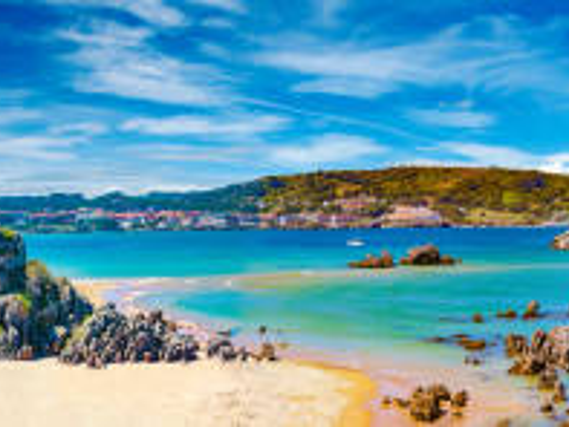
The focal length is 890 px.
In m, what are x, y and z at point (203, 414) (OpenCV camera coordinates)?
(-2.17, 5.75, 26.66)

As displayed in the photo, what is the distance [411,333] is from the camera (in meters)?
43.0

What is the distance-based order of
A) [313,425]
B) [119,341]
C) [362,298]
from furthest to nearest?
[362,298], [119,341], [313,425]

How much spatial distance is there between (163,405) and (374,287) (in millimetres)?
44814

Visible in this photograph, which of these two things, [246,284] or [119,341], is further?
[246,284]

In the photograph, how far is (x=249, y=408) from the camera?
2718 centimetres

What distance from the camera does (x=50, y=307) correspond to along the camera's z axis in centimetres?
3913

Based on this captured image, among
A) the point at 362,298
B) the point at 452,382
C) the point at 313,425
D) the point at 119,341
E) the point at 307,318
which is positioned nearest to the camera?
the point at 313,425

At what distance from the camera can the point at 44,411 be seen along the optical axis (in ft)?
90.3

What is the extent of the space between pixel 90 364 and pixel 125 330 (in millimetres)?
1851

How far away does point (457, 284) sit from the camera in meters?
73.0

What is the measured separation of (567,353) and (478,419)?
8492 mm

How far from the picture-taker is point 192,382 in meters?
31.6

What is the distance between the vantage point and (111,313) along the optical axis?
37.0 meters

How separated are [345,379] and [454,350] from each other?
7.12 m

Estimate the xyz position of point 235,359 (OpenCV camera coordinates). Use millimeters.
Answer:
(-1757, 5729, 36278)

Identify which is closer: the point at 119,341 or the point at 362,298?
the point at 119,341

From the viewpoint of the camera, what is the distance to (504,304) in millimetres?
55590

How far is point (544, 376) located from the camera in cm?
2850

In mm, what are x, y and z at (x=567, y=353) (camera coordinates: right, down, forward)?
(10183, 5123, 30990)

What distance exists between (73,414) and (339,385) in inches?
334

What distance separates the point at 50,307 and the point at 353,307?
72.5 feet

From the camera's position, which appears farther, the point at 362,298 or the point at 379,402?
the point at 362,298
